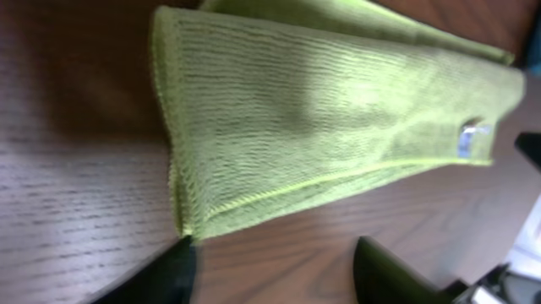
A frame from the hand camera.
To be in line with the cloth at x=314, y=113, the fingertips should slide 0.9 inches to the right.
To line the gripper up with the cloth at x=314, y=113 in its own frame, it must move 1.1 inches up.
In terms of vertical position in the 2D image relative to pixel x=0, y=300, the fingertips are further up.
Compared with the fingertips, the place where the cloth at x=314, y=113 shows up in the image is higher.
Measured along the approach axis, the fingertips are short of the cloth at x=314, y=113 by 2.7 inches.
